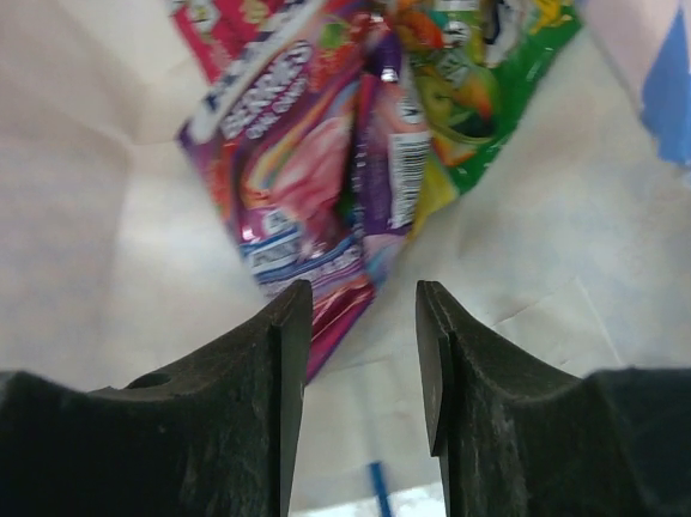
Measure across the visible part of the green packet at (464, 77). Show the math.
True size ≈ 4.8 cm
Endpoints: (429, 52), (520, 117)
Size in the image = √((520 - 429)² + (117 - 52)²) = 112 px
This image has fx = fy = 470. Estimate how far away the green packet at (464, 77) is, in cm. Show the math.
Depth = focal length × true size / size in the image = 470 × 4.8 / 112 = 20.1 cm
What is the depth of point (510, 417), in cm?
4.5
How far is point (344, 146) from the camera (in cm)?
18.2
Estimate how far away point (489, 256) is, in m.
0.201
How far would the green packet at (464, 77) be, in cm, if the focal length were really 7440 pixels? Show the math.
Depth = focal length × true size / size in the image = 7440 × 4.8 / 112 = 318.9 cm
